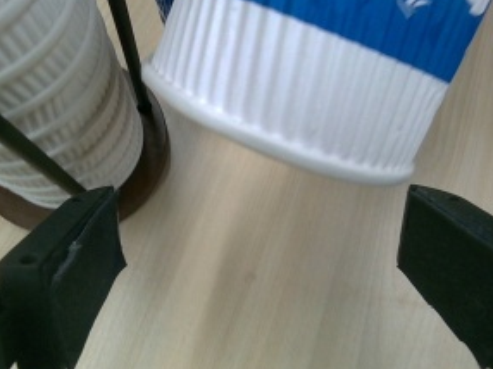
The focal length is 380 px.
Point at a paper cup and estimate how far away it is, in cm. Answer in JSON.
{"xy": [305, 62], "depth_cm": 6.8}
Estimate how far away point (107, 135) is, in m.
0.16
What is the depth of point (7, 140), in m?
0.11
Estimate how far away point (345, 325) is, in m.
0.20
